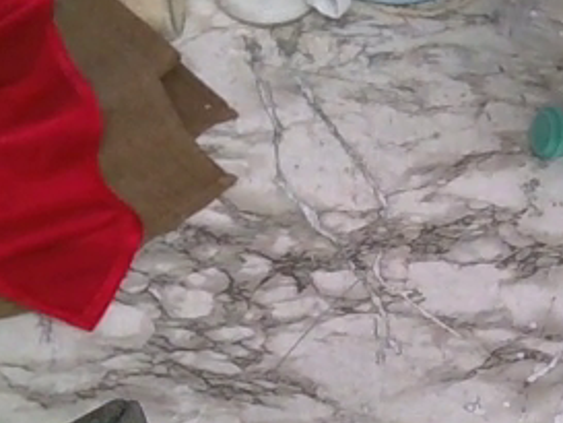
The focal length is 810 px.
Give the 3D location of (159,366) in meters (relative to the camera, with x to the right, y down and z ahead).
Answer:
(-0.067, 0.086, 0.449)

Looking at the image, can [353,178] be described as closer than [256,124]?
Yes

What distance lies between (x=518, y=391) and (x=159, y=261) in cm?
22.6

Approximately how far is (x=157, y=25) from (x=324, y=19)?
0.14 m

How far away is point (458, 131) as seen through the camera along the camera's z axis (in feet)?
1.88

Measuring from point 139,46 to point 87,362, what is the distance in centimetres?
21.6

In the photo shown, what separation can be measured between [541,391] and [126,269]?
252 millimetres

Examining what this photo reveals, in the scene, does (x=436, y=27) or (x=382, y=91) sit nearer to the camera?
(x=382, y=91)

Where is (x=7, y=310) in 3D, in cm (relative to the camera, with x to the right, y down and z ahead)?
(-15.1, 5.6, 46.6)

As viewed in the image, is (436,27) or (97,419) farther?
(436,27)

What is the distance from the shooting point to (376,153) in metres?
0.56

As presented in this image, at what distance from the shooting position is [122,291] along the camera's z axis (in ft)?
1.59

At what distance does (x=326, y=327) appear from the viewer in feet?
1.52

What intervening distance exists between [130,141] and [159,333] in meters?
0.14

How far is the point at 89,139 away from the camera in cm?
52.2

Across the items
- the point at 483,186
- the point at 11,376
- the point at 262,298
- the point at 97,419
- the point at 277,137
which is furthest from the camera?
the point at 277,137

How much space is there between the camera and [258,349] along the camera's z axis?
0.45 metres

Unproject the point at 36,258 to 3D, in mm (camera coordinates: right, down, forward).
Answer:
(-138, 28, 477)

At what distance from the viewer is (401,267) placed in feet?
1.61

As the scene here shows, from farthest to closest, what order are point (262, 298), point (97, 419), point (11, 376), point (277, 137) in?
1. point (277, 137)
2. point (262, 298)
3. point (11, 376)
4. point (97, 419)

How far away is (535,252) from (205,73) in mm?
276

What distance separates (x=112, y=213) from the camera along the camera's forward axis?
511 millimetres

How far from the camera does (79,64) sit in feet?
1.83
